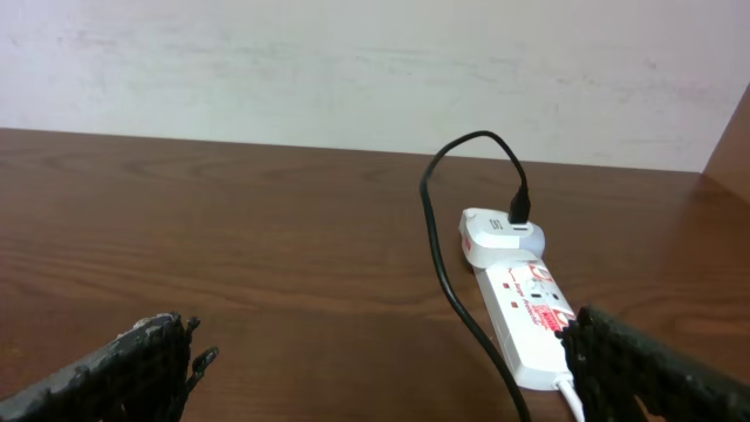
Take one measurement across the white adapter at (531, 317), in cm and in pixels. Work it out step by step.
Actual size: about 15.9 cm
Opposite edges: (491, 210), (558, 388)
Size in pixels = sqrt((558 - 491)^2 + (388 - 210)^2) = 190 px
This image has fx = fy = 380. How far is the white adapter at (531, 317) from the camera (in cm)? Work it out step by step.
Depth = focal length * actual size / size in pixels = 380 * 15.9 / 190 = 31.8 cm
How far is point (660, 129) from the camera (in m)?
0.608
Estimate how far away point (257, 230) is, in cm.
42.0
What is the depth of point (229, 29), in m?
0.530
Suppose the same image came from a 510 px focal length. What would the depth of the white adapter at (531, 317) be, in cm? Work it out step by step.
Depth = focal length * actual size / size in pixels = 510 * 15.9 / 190 = 42.7 cm
